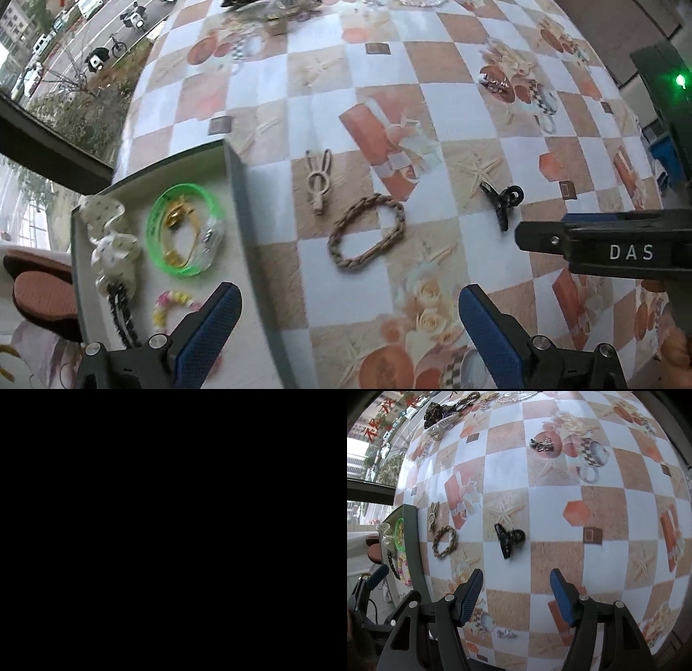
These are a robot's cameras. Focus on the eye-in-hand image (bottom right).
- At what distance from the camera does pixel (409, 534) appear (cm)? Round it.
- 20 cm
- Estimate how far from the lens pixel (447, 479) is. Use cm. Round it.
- 19 cm
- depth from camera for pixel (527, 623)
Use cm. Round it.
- 16 cm
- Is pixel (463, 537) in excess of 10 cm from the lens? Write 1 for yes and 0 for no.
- 1
